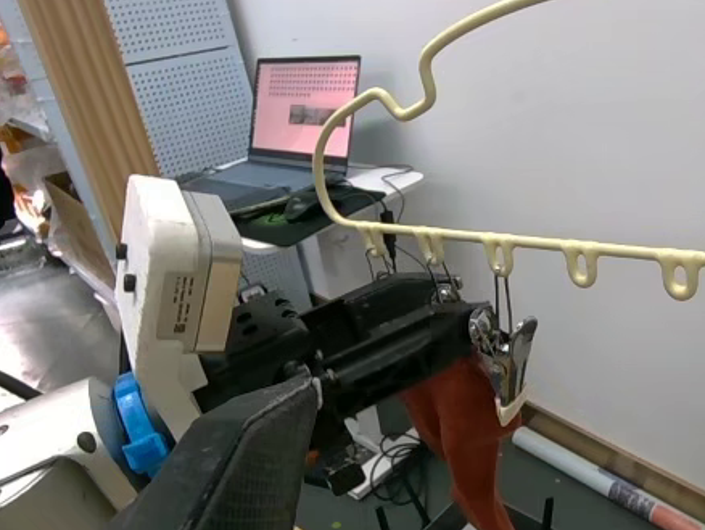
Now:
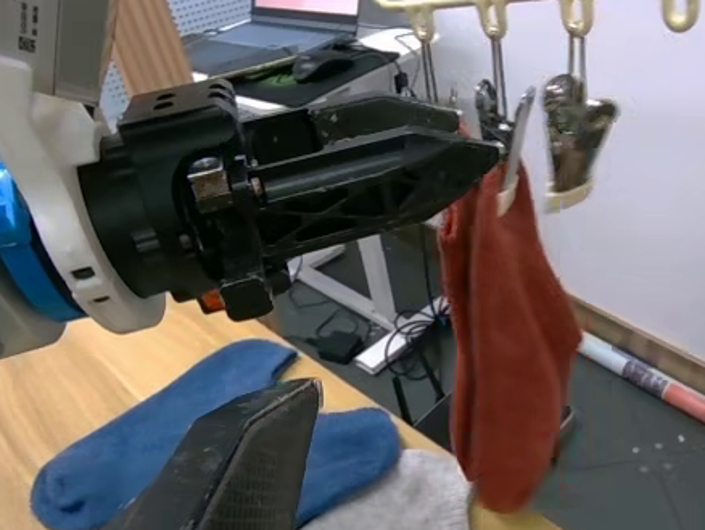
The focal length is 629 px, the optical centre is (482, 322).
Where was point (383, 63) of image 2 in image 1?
[370, 202]
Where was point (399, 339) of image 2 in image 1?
[385, 462]
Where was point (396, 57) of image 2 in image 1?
[382, 196]
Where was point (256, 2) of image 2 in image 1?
[253, 143]
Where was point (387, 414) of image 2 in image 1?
out of view
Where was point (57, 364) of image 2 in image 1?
hidden
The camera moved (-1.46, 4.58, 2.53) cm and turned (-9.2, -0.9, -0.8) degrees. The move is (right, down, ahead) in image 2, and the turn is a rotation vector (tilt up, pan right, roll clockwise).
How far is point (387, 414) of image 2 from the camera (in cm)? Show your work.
Match in image 1: out of view, so can't triangulate
Depth ≈ 43.1 cm
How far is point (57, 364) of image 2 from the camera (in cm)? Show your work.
Match in image 1: hidden, so can't triangulate
Depth ≈ 50.0 cm
